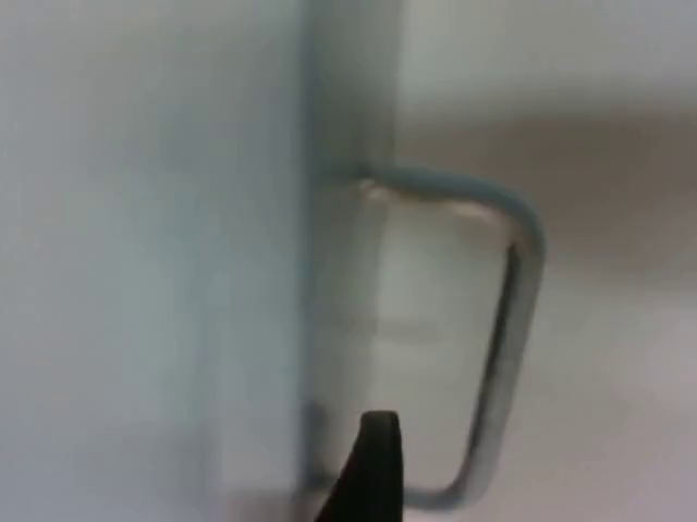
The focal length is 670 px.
Operator: Need depth of the metal handle at (512, 314) from the camera. Use centimeters.
Robot: 14.0 centimetres, roughly.
Operator: What distance is the surface at (122, 356) from the camera at (centimeters)?
Robot: About 17.0 centimetres from the camera.
Operator: 20 centimetres: is the surface at (653, 87) farther than that from the camera? Reply YES or NO.
Robot: NO
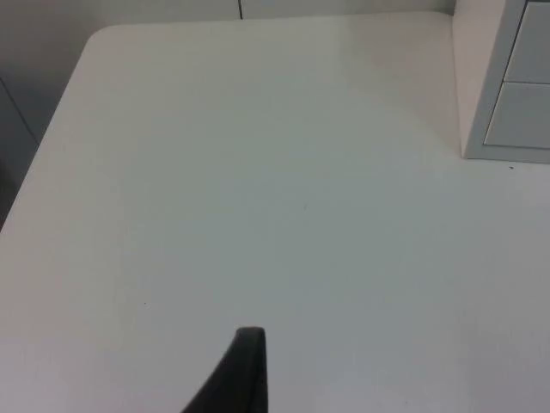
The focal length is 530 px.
Operator: Need depth of the cabinet at (507, 86) from the camera. Use centimeters.
Robot: 47.6 centimetres, roughly.
Operator: What distance is the surface at (351, 68) from the camera at (centimeters)?
Robot: About 65.7 centimetres from the camera.
Operator: 90 centimetres: is the surface at (502, 80) farther than that from the camera? Reply YES or NO.
Robot: NO
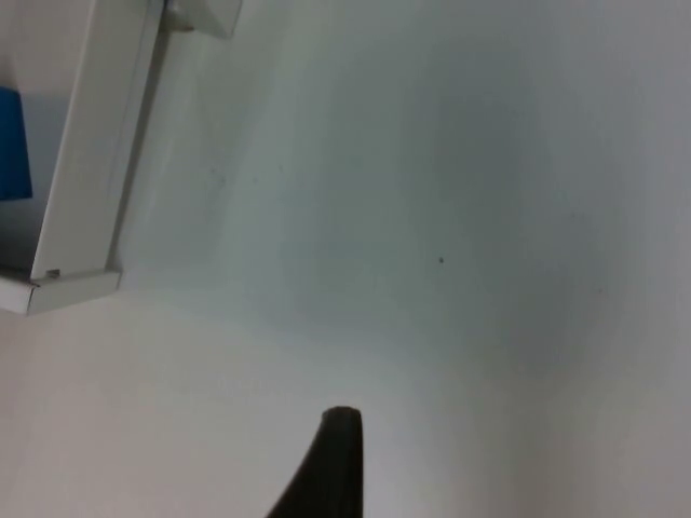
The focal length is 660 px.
Operator: Need depth of the surface at (528, 253) from the camera. Use centimeters.
Robot: 30.6 centimetres, roughly.
Operator: What distance is the surface at (184, 261) from the camera at (centimeters)?
Robot: About 32.0 centimetres from the camera.
Operator: 60 centimetres: is the surface at (454, 358) farther than that from the camera? Reply YES or NO.
Robot: NO
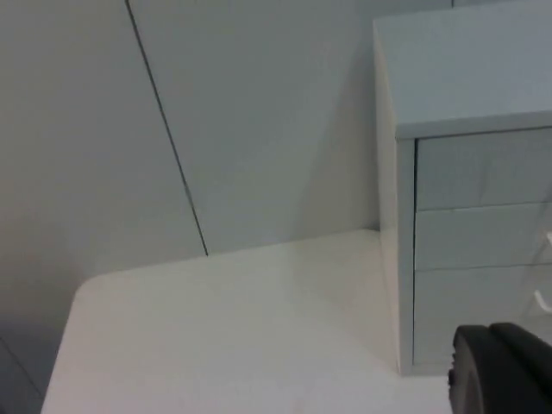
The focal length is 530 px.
Operator: Need depth of the surface at (502, 145) from the camera. Use centimeters.
Robot: 45.7 centimetres, roughly.
Operator: What distance is the grey partition wall at (216, 113) from the camera at (centimeters)?
Robot: About 71.8 centimetres from the camera.
Operator: 200 centimetres: is the surface at (264, 127) farther than that from the camera? Reply YES or NO.
Robot: NO
